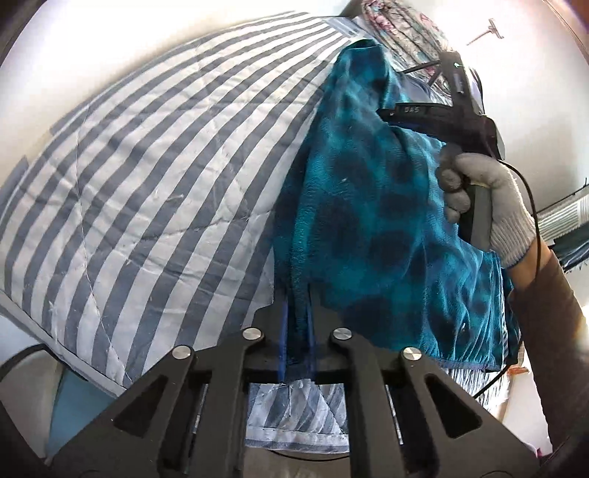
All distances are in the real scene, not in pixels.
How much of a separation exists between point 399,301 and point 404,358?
0.117 meters

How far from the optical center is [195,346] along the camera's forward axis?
0.347ft

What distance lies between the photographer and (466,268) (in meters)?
0.235

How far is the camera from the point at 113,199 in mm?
103

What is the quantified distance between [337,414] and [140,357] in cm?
13.4

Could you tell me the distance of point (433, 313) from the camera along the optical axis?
185 millimetres

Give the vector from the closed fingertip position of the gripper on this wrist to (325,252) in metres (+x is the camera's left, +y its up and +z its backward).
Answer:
(-0.021, 0.023, -0.018)

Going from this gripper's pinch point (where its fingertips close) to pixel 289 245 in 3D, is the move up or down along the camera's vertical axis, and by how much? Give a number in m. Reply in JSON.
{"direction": "up", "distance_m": 0.027}

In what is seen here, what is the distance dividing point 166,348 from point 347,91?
0.292 metres

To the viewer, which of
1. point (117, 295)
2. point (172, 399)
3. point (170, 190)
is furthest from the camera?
point (170, 190)

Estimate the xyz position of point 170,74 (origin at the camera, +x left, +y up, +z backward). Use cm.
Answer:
(11.3, 14.5, -14.5)

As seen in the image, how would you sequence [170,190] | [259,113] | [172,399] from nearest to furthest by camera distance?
1. [172,399]
2. [170,190]
3. [259,113]

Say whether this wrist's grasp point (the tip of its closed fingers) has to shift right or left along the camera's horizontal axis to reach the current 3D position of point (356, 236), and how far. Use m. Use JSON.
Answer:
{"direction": "right", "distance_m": 0.046}

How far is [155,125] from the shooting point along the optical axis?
0.128 m

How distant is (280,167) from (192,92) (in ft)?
0.341

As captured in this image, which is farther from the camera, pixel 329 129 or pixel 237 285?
pixel 329 129

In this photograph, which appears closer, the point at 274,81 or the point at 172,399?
the point at 172,399

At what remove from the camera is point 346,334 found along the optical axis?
0.074m

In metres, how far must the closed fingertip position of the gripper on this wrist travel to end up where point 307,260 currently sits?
0.022

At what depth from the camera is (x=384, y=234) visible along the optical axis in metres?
0.173

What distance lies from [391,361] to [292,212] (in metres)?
0.116

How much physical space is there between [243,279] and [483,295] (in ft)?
1.215

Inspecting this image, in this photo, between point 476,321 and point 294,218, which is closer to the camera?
point 294,218

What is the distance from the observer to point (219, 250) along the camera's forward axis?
130mm

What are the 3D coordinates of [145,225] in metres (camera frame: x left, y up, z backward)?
(0.086, 0.005, -0.111)

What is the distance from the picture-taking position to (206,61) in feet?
0.552

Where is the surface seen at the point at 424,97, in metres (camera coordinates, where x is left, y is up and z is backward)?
(-0.347, 0.365, -0.452)
